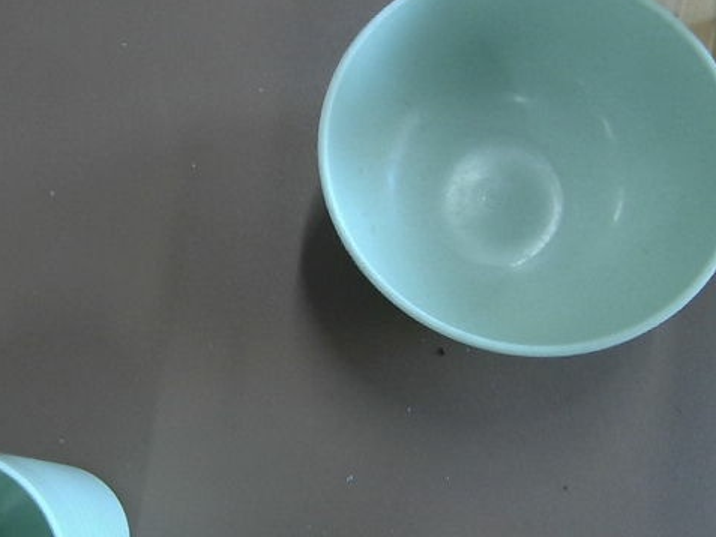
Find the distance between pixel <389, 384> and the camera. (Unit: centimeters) 26.7 centimeters.
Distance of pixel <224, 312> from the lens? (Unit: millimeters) 271 millimeters.
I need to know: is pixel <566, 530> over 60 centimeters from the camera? No.
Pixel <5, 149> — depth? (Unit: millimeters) 283 millimeters.
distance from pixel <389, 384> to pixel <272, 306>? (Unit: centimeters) 5.5 centimeters.
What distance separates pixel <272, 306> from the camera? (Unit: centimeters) 27.2 centimeters.
